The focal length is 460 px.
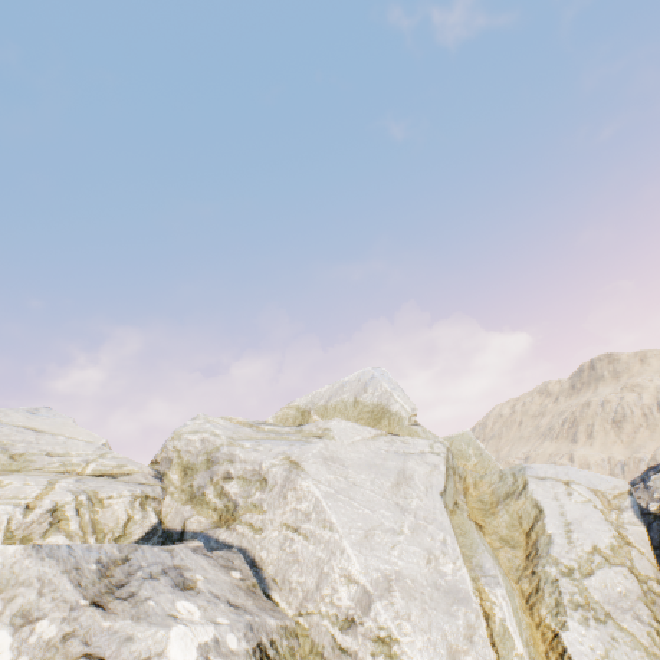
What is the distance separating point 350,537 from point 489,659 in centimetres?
279

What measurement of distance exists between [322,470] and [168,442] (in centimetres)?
463

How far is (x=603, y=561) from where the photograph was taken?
363 inches

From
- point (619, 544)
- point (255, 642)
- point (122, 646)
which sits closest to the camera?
point (122, 646)

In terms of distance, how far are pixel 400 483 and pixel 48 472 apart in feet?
27.0

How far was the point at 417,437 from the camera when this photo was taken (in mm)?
12114

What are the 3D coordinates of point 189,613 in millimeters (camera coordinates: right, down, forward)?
(-2033, 4207, 6878)

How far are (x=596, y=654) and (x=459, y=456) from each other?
33.8 feet

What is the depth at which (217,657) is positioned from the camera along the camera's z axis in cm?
638

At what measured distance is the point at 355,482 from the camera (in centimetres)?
948

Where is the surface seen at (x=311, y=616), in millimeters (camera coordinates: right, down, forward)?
(-263, 4607, 7276)

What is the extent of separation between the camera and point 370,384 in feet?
45.5

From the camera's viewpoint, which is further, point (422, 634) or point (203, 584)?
point (203, 584)

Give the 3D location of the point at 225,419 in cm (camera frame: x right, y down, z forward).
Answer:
(-285, 256, 1311)

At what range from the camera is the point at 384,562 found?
25.1 ft

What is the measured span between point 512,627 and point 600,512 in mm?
5123

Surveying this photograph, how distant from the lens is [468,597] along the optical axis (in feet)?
24.4

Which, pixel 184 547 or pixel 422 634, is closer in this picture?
pixel 422 634

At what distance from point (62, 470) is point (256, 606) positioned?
6.48 metres

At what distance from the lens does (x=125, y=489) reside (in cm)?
1026

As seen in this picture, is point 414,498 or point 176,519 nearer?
point 414,498

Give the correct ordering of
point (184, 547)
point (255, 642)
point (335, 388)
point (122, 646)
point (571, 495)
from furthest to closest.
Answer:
point (335, 388) → point (571, 495) → point (184, 547) → point (255, 642) → point (122, 646)

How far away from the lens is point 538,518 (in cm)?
1027
